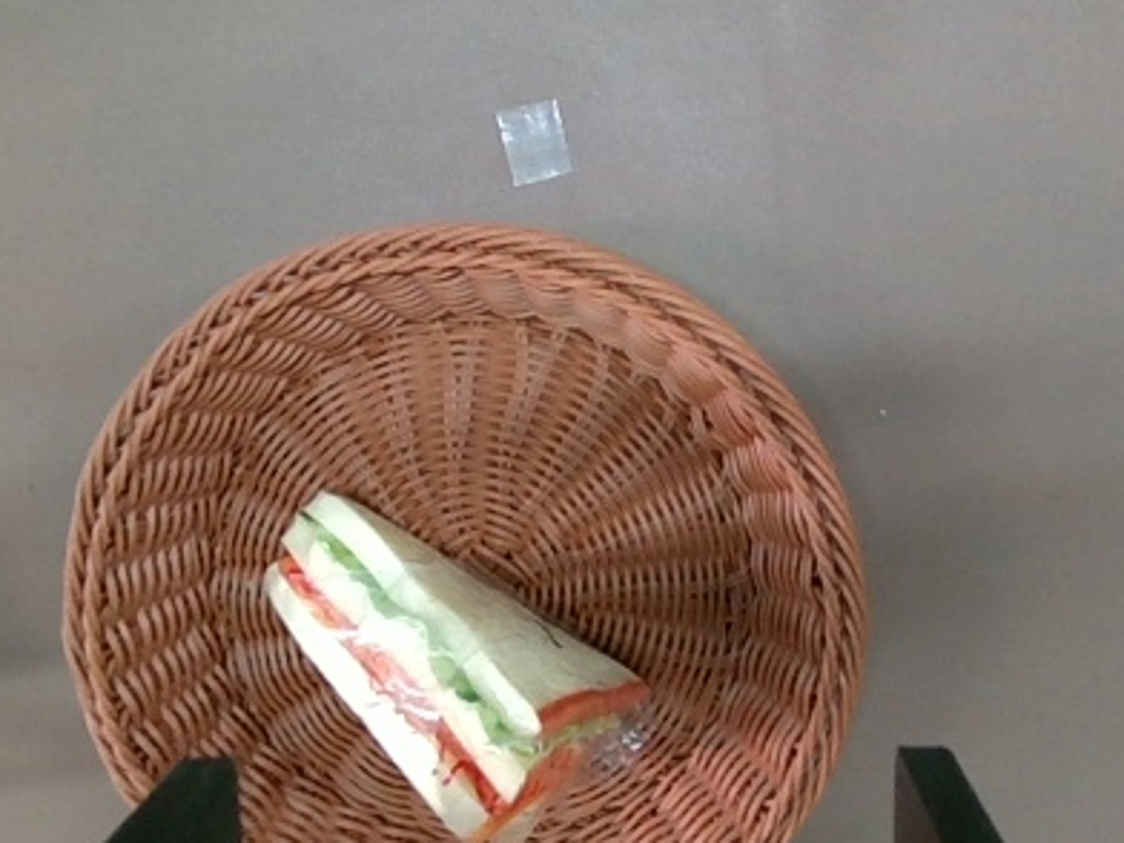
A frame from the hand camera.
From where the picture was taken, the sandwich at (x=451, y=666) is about 364 mm away.
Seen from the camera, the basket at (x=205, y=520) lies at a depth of 447 mm.
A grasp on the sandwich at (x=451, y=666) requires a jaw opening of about 73 mm.
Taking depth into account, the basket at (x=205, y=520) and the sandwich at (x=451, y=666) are 145 mm apart.
